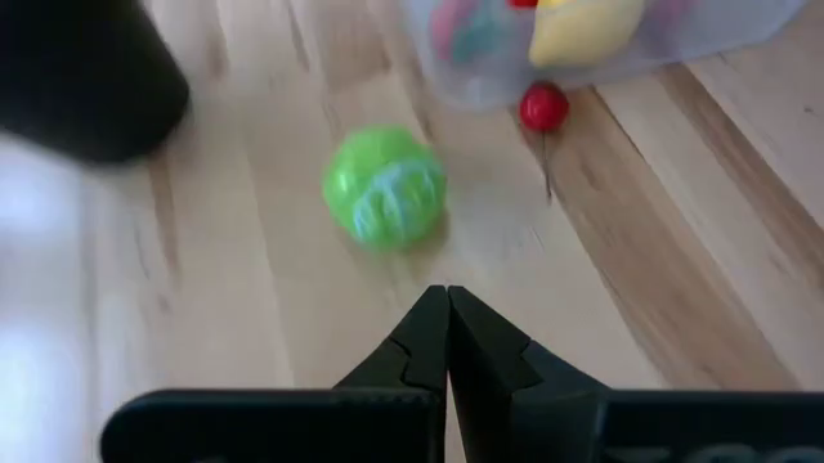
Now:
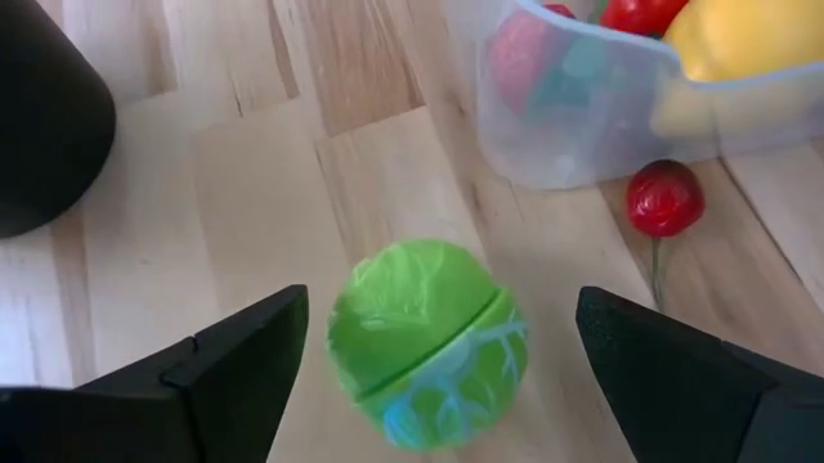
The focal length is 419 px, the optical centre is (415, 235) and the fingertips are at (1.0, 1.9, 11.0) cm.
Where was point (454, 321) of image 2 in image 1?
[392, 156]
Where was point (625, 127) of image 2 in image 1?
[516, 64]
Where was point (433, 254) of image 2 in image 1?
[385, 132]
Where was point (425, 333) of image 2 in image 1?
[377, 159]
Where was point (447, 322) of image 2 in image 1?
[388, 156]
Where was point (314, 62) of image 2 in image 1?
[321, 51]
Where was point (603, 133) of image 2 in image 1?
[499, 67]
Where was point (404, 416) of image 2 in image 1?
[365, 207]
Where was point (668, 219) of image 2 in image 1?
[543, 118]
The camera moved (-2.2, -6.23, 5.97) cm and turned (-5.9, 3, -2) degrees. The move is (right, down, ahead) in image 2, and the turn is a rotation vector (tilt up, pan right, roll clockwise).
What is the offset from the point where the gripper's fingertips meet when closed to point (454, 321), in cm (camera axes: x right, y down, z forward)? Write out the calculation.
In image 1: (392, 156)
Lens distortion: small
Corrected for the turn = (392, 156) rotated by (5.9, -3, 2) degrees = (373, 109)
Disparity in y = 109 - 321 = -212 px
Pixels from centre = 109 - 235 = -126 px
Depth = (focal length × move down - pixels from centre × move ahead) / disparity = (419 × (-6.23) - (-126) × 5.97) / (-212) = (-2610.37 - (-752.22)) / (-212) = -1858.15 / (-212) = 8.8 cm
Right of the camera = (x - centre x) × depth / focal length = (454 - 415) × 8.8 / 419 = 0.8 cm
Down from the camera = (y - centre y) × depth / focal length = (321 - 235) × 8.8 / 419 = 1.8 cm
Offset = (right, down, depth) - fingertips = (0.8, 1.8, 8.8) - (1.0, 1.9, 11.0) = (-0.2, -0.1, -2.2) cm
Between the fingers? yes
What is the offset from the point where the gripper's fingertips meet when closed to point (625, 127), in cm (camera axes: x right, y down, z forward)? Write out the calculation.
In image 1: (516, 64)
Lens distortion: small
Corrected for the turn = (516, 64) rotated by (5.9, -3, 2) degrees = (504, 17)
Disparity in x = 504 - 625 = -121 px
Pixels from centre = 504 - 415 = 89 px
Depth = (focal length × move right - pixels from centre × move ahead) / disparity = (419 × (-2.2) - 89 × 5.97) / (-121) = (-921.8 - 531.33) / (-121) = -1453.13 / (-121) = 12.0 cm
Right of the camera = (x - centre x) × depth / focal length = (625 - 415) × 12.0 / 419 = 6.0 cm
Down from the camera = (y - centre y) × depth / focal length = (127 - 235) × 12.0 / 419 = -3.1 cm
Offset = (right, down, depth) - fingertips = (6.0, -3.1, 12.0) - (1.0, 1.9, 11.0) = (5.0, -5.0, 1.0) cm
Between the fingers? no
